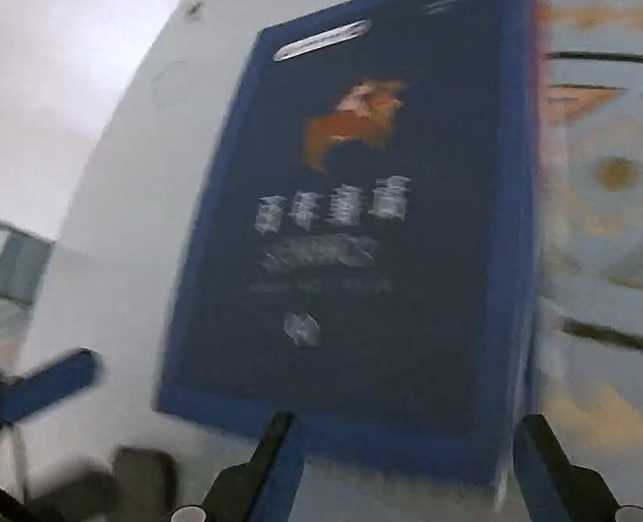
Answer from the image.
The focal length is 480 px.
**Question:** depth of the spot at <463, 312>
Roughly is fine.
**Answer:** about 15 centimeters

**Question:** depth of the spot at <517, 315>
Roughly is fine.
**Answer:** about 14 centimeters

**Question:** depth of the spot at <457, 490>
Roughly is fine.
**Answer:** about 16 centimeters

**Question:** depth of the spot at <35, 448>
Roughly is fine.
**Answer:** about 43 centimeters

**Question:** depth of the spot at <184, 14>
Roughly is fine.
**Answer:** about 58 centimeters

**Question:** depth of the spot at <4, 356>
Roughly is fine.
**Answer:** about 126 centimeters

